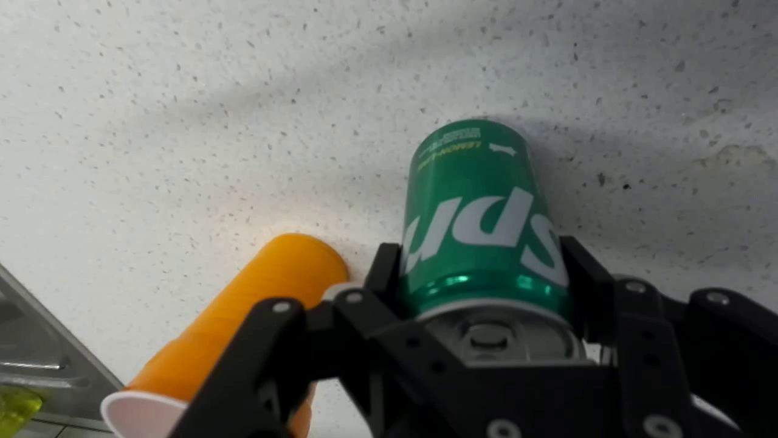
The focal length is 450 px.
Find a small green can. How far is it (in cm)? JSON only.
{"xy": [480, 194], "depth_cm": 15.0}
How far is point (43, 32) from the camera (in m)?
0.21
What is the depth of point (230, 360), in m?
0.10
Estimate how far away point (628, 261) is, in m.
0.21
